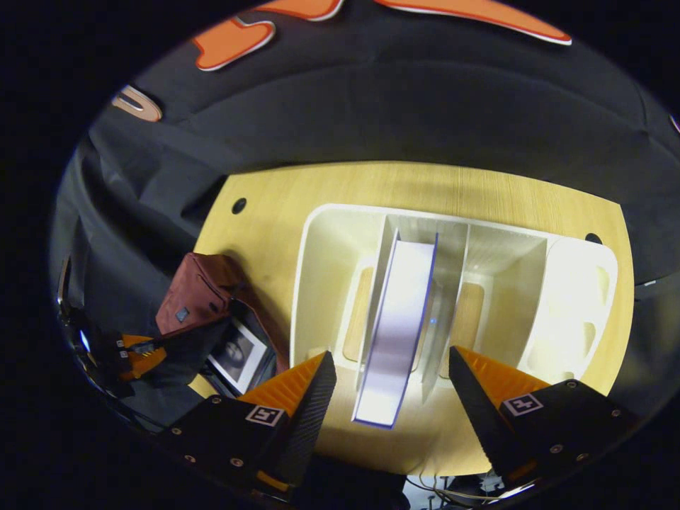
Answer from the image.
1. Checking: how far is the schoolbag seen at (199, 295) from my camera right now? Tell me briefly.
It's 0.404 metres away.
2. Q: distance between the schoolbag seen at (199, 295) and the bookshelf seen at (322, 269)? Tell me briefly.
0.306 metres or so.
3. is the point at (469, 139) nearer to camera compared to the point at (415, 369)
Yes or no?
Yes.
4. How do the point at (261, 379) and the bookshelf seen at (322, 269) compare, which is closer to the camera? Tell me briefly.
The bookshelf seen at (322, 269), I think.
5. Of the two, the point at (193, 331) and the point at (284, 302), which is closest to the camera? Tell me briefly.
The point at (193, 331) is in front.
